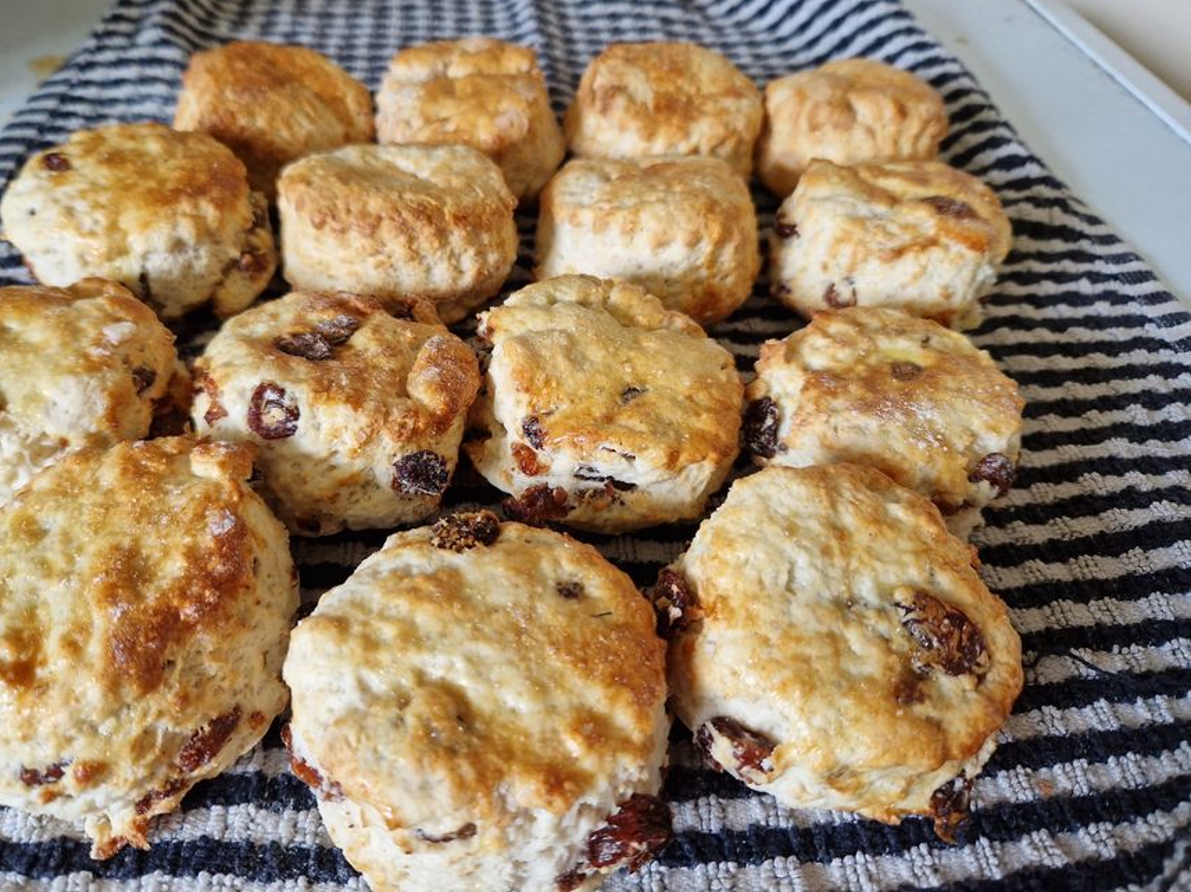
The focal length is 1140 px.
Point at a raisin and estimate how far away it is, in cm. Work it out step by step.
Location: (943, 636)
Edge pixels: (897, 599), (983, 673)
Span in the image = √((983 - 897)² + (673 - 599)²) = 113 px
Actual span ≈ 1.9 cm
Distance = focal length × actual span / span in the image = 1140 × 1.9 / 113 = 19.2 cm
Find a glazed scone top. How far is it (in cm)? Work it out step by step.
Location: (479, 680)
Edge pixels: (296, 694), (662, 663)
Span in the image = √((662 - 296)² + (694 - 663)²) = 367 px
Actual span ≈ 5.7 cm
Distance = focal length × actual span / span in the image = 1140 × 5.7 / 367 = 17.7 cm
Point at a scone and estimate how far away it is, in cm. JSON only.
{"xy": [106, 634], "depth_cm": 17.7}
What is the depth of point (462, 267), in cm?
24.9
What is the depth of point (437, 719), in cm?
16.9
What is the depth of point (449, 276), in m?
0.250
